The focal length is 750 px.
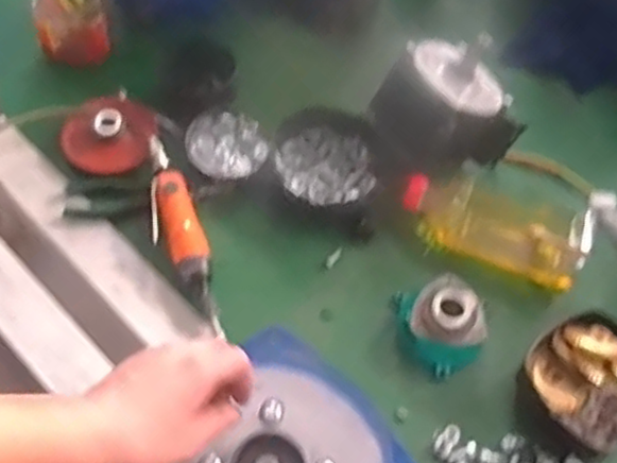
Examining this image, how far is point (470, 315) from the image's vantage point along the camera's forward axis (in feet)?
2.655

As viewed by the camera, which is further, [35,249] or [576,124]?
[35,249]

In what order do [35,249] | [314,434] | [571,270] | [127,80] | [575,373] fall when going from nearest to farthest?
[314,434]
[575,373]
[571,270]
[127,80]
[35,249]

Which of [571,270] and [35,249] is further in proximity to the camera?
[35,249]

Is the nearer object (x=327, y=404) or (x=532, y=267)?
(x=327, y=404)

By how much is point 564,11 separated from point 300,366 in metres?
0.751

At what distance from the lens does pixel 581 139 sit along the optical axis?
1.008m

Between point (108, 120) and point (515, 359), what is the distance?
1.805 ft

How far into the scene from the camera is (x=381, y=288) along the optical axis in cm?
86.7

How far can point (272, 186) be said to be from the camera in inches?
35.46

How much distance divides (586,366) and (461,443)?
15.3 centimetres

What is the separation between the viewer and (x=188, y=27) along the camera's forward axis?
1.020 metres

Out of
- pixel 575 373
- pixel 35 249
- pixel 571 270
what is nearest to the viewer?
pixel 575 373

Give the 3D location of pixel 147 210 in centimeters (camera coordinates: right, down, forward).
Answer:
(-18.8, -2.4, 87.8)

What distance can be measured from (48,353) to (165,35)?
1.477 ft

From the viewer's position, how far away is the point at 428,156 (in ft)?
2.827

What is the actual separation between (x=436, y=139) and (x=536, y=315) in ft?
0.753

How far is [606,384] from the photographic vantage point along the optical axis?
2.552 feet

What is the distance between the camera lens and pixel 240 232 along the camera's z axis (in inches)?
35.44

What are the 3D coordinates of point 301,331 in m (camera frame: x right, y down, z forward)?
(-0.008, 0.115, 0.868)

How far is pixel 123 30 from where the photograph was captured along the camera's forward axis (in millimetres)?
1022

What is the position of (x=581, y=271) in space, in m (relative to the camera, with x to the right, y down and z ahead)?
(0.313, 0.046, 0.866)
